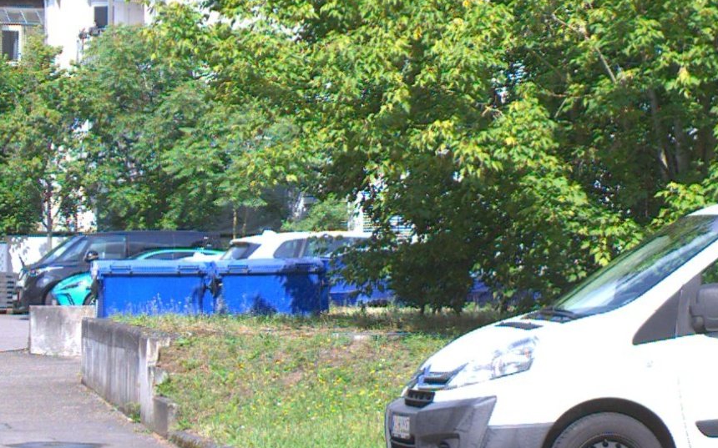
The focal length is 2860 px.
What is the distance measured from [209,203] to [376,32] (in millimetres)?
46385

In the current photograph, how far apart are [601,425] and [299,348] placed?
9.52 meters

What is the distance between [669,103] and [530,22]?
5.61ft

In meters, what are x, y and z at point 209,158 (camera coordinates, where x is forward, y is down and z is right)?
(71.41, -1.63, -3.75)

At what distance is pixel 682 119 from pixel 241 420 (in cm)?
475

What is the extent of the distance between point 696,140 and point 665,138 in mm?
1593

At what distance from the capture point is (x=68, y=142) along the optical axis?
7355 cm

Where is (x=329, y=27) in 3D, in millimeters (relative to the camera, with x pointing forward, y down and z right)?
(27378, -1876, -284)

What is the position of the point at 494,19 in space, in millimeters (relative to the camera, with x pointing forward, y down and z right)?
(23316, -1654, 1101)

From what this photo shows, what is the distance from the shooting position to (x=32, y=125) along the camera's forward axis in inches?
2866

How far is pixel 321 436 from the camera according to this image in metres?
20.5

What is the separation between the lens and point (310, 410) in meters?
22.8

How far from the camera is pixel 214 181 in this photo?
74125 millimetres

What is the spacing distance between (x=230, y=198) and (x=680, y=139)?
51073 mm

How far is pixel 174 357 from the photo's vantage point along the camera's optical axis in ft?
82.7

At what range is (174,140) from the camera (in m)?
73.3

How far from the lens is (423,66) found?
23.9 m

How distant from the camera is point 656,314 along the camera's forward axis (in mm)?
15842
